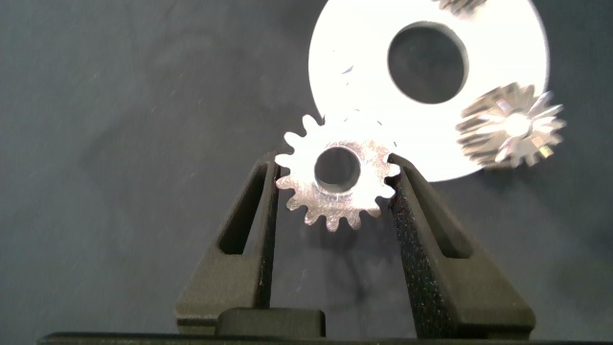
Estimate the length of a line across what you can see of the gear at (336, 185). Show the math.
True size ≈ 3.6 cm
Opposite edges: (336, 229), (338, 122)
Apparent size = √((338 - 336)² + (229 - 122)²) = 107 px
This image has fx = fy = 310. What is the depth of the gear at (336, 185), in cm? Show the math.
Depth = focal length × true size / apparent size = 310 × 3.6 / 107 = 10.4 cm
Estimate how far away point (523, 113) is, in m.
0.155
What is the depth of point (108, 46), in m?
0.189
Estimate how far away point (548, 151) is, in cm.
15.1
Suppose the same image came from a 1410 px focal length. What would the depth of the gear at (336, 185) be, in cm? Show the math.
Depth = focal length × true size / apparent size = 1410 × 3.6 / 107 = 47.4 cm
